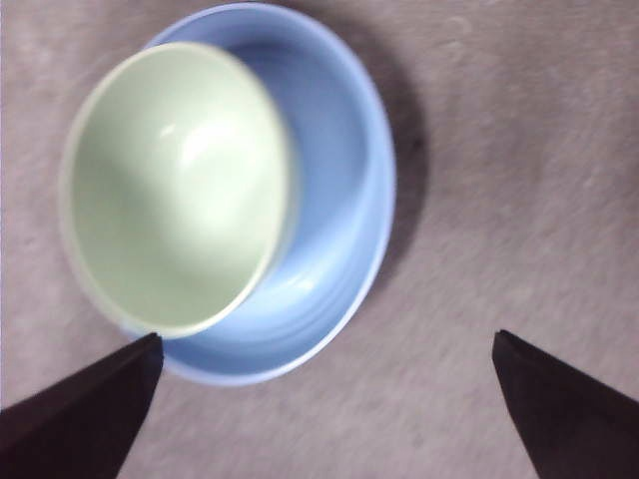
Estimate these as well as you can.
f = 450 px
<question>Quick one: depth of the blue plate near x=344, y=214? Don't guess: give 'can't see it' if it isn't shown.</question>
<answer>24.2 cm</answer>
